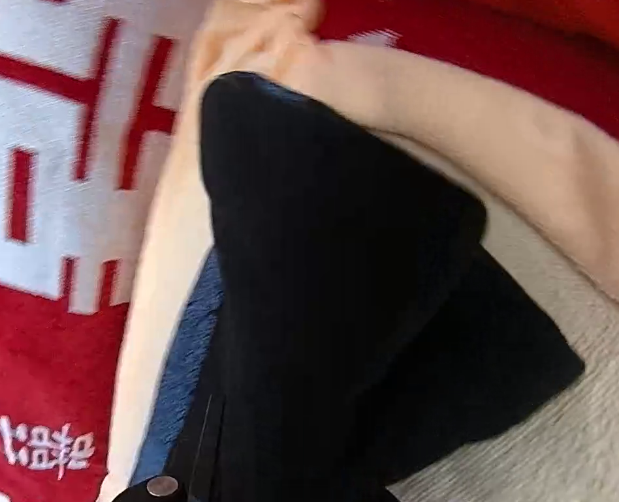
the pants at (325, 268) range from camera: 4 inches
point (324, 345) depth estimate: 4 inches
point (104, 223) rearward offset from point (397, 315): 7 inches
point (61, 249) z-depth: 10 inches
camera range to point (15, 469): 16 inches
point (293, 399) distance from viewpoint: 4 inches
